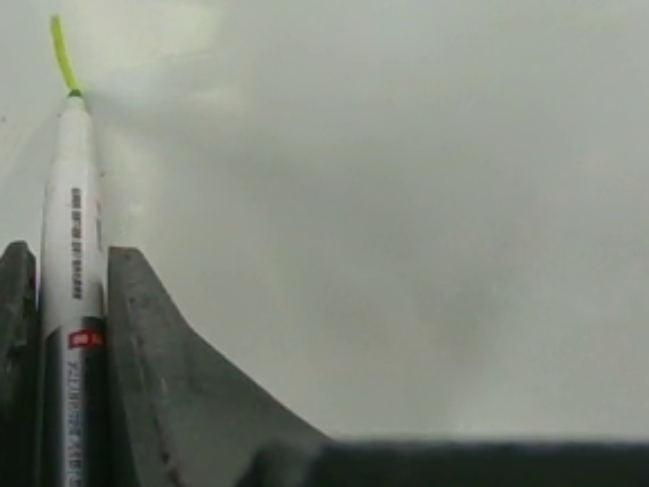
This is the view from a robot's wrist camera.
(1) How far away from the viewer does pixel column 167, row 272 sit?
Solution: 8.6 in
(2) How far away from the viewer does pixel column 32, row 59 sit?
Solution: 7.7 in
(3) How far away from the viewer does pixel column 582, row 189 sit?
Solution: 7.6 in
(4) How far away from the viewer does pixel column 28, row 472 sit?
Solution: 4.0 in
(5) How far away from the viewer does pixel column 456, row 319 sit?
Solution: 8.3 in
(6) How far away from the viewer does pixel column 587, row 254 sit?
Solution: 7.9 in
